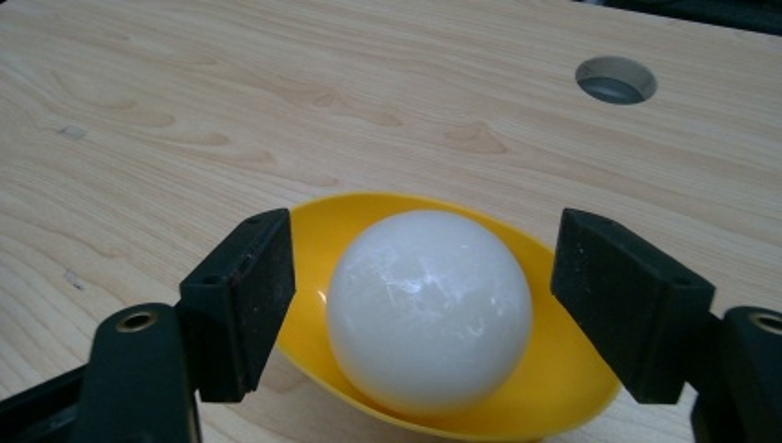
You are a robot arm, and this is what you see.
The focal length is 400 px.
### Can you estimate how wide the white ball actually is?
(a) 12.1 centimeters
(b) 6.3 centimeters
b

